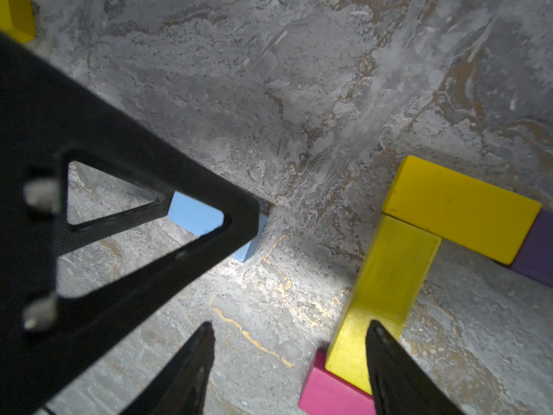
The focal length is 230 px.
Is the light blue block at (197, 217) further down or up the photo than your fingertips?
up
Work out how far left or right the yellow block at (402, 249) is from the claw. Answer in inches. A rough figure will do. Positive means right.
+2
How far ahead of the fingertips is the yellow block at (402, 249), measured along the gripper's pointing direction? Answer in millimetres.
36
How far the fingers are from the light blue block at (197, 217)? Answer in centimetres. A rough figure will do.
9
